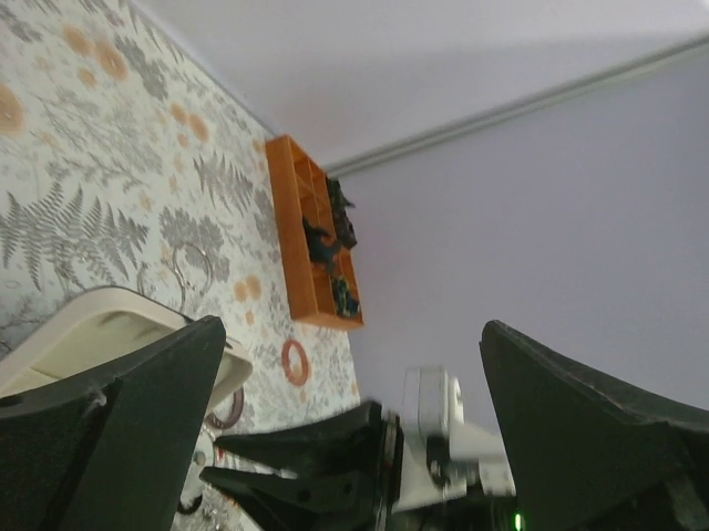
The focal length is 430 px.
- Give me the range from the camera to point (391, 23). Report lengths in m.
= 0.69
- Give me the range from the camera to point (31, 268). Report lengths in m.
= 0.32
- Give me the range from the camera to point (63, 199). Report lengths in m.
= 0.37
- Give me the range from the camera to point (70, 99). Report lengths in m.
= 0.40
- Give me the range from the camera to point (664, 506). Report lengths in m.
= 0.06
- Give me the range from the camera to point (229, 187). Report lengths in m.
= 0.64
